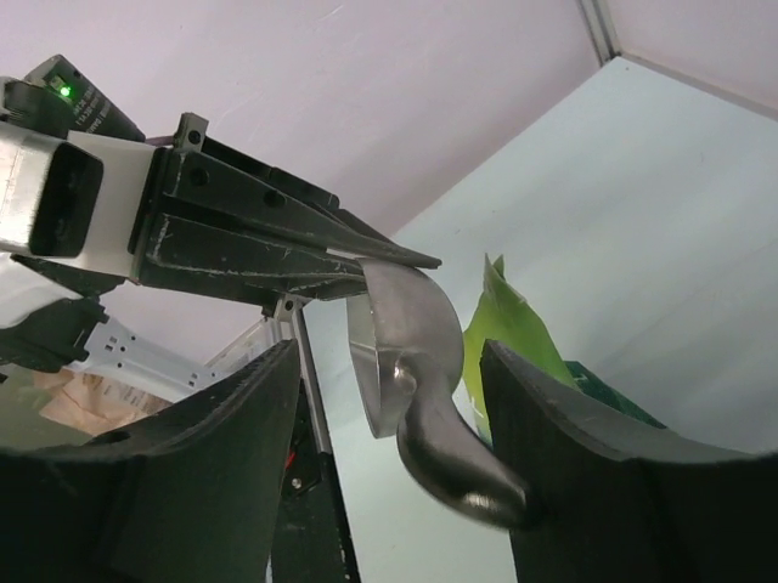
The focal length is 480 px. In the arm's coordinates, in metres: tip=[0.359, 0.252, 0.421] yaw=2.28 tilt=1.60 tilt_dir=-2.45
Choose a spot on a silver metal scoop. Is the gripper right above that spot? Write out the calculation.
Silver metal scoop: at (404, 324)
Going straight down, the gripper lands at: (651, 573)
Gap right in the picture ≈ -0.013 m
Gap up in the picture ≈ 0.034 m
Picture right, in the arm's axes = (cos(yaw), sin(yaw)) = (cos(2.28), sin(2.28)) = (-0.651, 0.759)
Picture up, in the arm's axes = (-sin(yaw), cos(yaw)) = (-0.759, -0.651)
Move = gap right · picture right + gap up · picture up = -0.013 · (-0.651, 0.759) + 0.034 · (-0.759, -0.651) = (-0.017, -0.032) m
New position = tip + move = (0.359, 0.252) + (-0.017, -0.032) = (0.342, 0.220) m
Distance to move = √((-0.017)² + (-0.032)²) = 0.036 m
Lined up (within 0.02 m)? 0.036 ≥ 0.02, so no
